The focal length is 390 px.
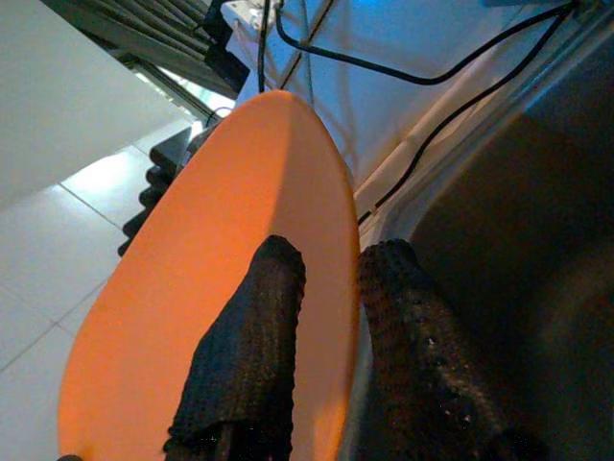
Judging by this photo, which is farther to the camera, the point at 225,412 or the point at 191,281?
the point at 191,281

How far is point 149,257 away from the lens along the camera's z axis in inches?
10.84

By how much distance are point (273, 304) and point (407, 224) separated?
34.0 centimetres

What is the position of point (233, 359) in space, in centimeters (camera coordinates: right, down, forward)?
(-1.2, 2.2, 6.1)

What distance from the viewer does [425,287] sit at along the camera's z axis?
0.243 ft

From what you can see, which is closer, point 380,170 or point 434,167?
point 434,167

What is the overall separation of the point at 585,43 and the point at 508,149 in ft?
0.315

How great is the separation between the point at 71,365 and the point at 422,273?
0.262 metres

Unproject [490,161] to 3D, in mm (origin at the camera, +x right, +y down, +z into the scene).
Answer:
(176, -59, 365)

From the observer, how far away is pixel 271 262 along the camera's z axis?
0.276 feet

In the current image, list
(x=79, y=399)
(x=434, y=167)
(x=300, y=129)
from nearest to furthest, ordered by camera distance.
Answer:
(x=300, y=129) < (x=79, y=399) < (x=434, y=167)

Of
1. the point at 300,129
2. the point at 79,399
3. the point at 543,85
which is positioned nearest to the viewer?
the point at 300,129

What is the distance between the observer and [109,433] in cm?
20.7

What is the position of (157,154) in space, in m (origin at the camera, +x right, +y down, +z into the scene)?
(-0.257, -0.121, 0.660)

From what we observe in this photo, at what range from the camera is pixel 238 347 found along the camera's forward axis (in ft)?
0.205

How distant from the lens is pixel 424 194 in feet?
1.323

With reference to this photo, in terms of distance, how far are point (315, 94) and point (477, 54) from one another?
186 mm

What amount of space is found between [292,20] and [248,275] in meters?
0.387

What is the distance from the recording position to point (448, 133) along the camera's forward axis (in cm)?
44.6

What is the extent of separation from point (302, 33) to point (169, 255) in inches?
10.77

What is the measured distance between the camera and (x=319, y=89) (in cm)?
46.8

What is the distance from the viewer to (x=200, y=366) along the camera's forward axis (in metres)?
0.064
